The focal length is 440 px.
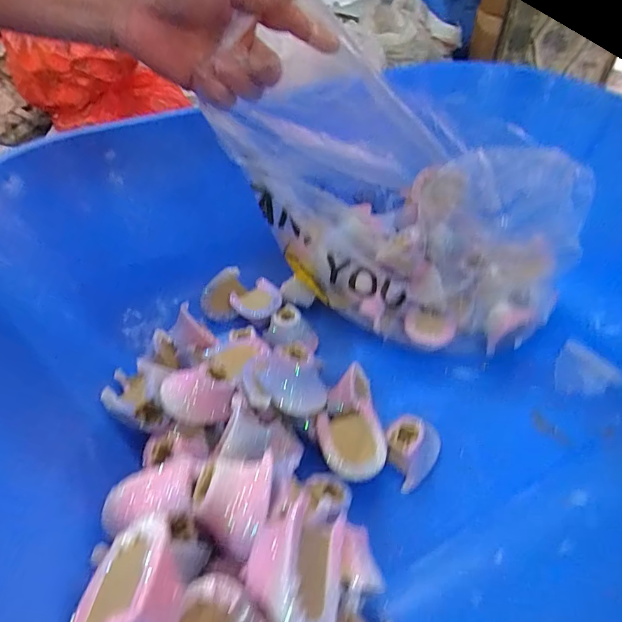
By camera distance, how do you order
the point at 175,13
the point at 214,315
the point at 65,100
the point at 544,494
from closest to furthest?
1. the point at 175,13
2. the point at 544,494
3. the point at 214,315
4. the point at 65,100

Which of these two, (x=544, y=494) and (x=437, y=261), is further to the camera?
(x=437, y=261)

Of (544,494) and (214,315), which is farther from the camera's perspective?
(214,315)

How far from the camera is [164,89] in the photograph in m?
1.103

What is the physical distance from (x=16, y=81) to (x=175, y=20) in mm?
984

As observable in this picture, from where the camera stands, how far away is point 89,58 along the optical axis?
97.1cm

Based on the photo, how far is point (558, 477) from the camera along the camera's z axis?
32.6 cm

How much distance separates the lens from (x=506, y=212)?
38.2cm

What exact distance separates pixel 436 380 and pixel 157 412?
235 mm

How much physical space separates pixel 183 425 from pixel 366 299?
7.26 inches

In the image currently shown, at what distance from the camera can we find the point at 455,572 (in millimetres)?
278

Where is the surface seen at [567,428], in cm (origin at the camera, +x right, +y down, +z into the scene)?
(20.8, 9.6, 35.7)

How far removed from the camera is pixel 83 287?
39.8 centimetres

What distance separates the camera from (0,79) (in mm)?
1002

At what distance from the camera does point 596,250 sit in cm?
43.9

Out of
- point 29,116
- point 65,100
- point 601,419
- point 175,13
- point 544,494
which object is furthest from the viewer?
point 29,116

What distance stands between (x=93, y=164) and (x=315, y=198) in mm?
210

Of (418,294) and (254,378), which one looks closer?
(254,378)

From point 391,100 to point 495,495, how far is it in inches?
12.72

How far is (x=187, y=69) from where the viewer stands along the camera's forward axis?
0.297 metres

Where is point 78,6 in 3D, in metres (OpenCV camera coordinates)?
(-0.136, -0.177, 0.257)

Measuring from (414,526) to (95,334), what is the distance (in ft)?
0.969

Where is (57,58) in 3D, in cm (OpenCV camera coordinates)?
(-53.3, -53.0, 92.8)
